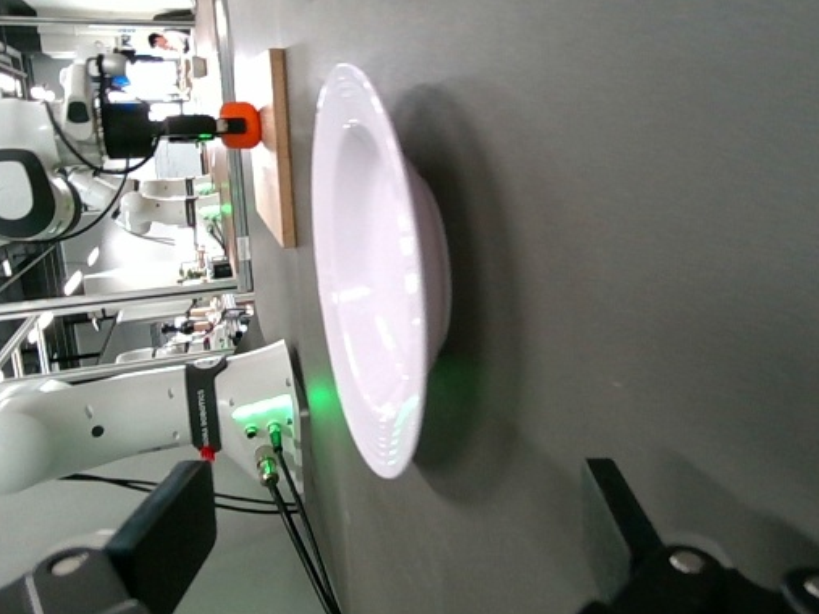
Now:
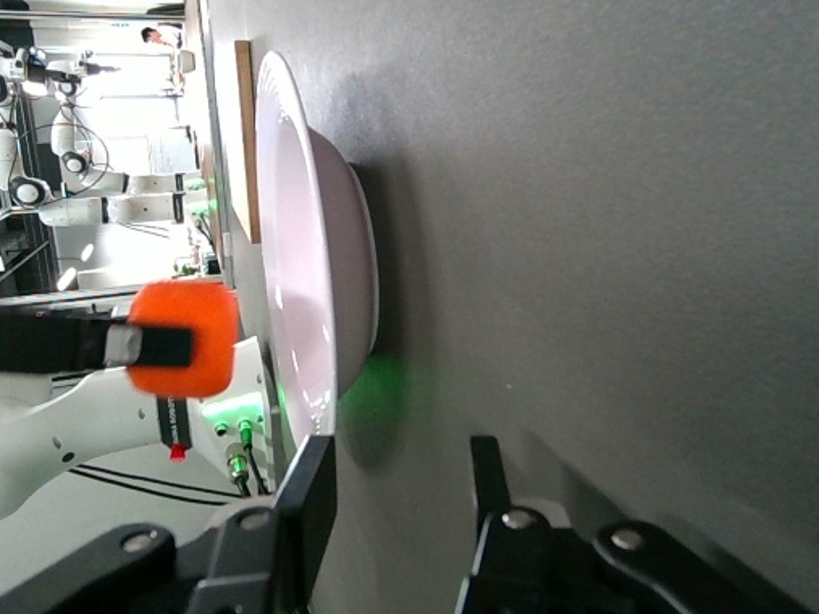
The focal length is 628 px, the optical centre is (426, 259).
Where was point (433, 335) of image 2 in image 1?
[520, 337]
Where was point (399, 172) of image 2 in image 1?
[481, 180]
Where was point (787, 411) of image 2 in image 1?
out of view
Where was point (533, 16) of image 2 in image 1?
[659, 37]
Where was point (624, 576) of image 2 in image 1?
on the gripper
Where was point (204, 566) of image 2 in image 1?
on the gripper
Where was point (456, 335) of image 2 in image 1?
[550, 336]
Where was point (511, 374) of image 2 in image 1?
[619, 373]
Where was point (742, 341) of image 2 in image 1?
out of view
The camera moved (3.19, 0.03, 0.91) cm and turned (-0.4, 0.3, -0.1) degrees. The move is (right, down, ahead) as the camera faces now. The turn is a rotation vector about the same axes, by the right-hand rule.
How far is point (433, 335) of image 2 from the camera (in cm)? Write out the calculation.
Match in image 1: (520, 337)
Lens distortion: small
Without the rotation = (520, 337) rotated by (0.4, -0.3, 0.1) degrees = (516, 333)
Shift in x = 516 - 433 = 83 px
Pixels from centre = 516 - 426 = 90 px
Depth = (focal length · move right - pixels from centre · move ahead) / shift = (628 · 3.19 - 90 · 0.91) / 83 = (2003.32 - 81.9) / 83 = 1921.42 / 83 = 23.1 cm
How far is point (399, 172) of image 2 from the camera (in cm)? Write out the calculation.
Match in image 1: (481, 180)
Lens distortion: small
Without the rotation = (481, 180) rotated by (0.4, -0.3, 0.1) degrees = (478, 176)
Shift in x = 478 - 399 = 79 px
Pixels from centre = 478 - 426 = 52 px
Depth = (focal length · move right - pixels from centre · move ahead) / shift = (628 · 3.19 - 52 · 0.91) / 79 = (2003.32 - 47.32) / 79 = 1956 / 79 = 24.8 cm
